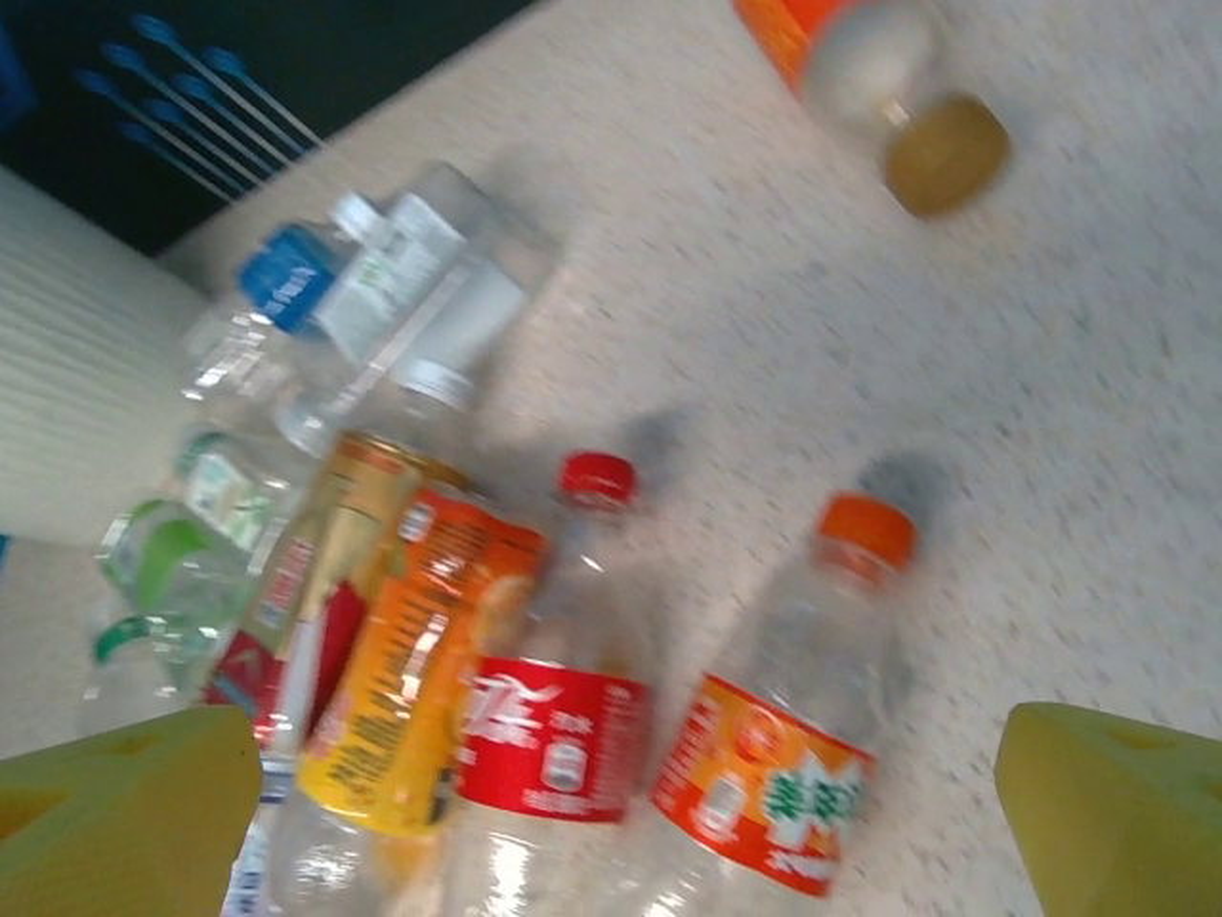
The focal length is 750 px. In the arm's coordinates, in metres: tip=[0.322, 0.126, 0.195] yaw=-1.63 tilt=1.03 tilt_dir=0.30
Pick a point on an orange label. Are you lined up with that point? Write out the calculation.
Orange label: pixel (793, 736)
Going straight down, the gripper lands at: (912, 800)
Error right in the picture ≈ -0.018 m
Error up in the picture ≈ 0.014 m
Picture right, in the arm's axes = (cos(yaw), sin(yaw)) = (cos(-1.63), sin(-1.63)) = (-0.059, -0.998)
Picture up, in the arm's axes = (-sin(yaw), cos(yaw)) = (0.998, -0.059)
Move = error right × picture right + error up × picture up = -0.018 × (-0.059, -0.998) + 0.014 × (0.998, -0.059) = (0.015, 0.017) m
Target = tip + move = (0.322, 0.126) + (0.015, 0.017) = (0.337, 0.143) m
Distance to move = √(0.015² + 0.017²) = 0.023 m
Lined up (within 0.02 m)? 0.023 ≥ 0.02, so no
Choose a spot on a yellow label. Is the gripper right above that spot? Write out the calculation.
Yellow label: pixel (411, 660)
Going straight down, the gripper lands at: (912, 800)
Error right in the picture ≈ -0.158 m
Error up in the picture ≈ 0.051 m
Picture right, in the arm's axes = (cos(yaw), sin(yaw)) = (cos(-1.63), sin(-1.63)) = (-0.059, -0.998)
Picture up, in the arm's axes = (-sin(yaw), cos(yaw)) = (0.998, -0.059)
Move = error right × picture right + error up × picture up = -0.158 × (-0.059, -0.998) + 0.051 × (0.998, -0.059) = (0.060, 0.155) m
Target = tip + move = (0.322, 0.126) + (0.060, 0.155) = (0.382, 0.281) m
Distance to move = √(0.060² + 0.155²) = 0.166 m
Lined up (within 0.02 m)? 0.166 ≥ 0.02, so no
